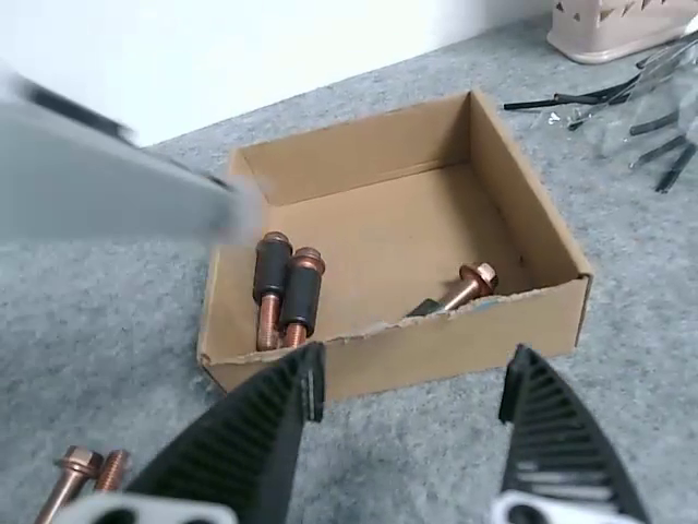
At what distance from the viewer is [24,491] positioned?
0.22 metres

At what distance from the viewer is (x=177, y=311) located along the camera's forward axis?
280 mm

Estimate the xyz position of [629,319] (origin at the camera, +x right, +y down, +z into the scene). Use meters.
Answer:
(0.120, 0.025, 0.220)

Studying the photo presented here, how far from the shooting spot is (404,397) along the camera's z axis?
0.21 m

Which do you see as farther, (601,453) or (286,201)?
(286,201)

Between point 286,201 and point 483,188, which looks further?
point 286,201

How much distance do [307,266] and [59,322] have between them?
0.16 meters

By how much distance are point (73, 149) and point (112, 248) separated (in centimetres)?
27.1

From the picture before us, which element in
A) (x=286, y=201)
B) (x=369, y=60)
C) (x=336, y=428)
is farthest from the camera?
(x=369, y=60)

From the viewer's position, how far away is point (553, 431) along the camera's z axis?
96 mm

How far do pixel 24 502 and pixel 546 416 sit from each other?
9.10 inches

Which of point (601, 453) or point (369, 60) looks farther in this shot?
point (369, 60)

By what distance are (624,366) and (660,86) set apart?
0.722 feet

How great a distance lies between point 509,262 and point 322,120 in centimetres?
21.8

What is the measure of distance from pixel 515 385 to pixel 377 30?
389mm

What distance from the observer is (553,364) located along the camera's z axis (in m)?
0.21

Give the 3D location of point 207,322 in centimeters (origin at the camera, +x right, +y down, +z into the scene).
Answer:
(-6.2, 2.4, 19.8)

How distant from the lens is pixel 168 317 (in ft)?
0.91

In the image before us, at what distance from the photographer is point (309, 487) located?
0.20 meters

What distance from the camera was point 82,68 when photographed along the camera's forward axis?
1.249 feet

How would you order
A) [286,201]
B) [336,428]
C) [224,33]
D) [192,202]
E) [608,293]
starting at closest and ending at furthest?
[192,202] < [336,428] < [608,293] < [286,201] < [224,33]

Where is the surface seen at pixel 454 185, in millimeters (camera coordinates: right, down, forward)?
(58, -48, 307)

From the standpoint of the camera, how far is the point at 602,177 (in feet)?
0.94
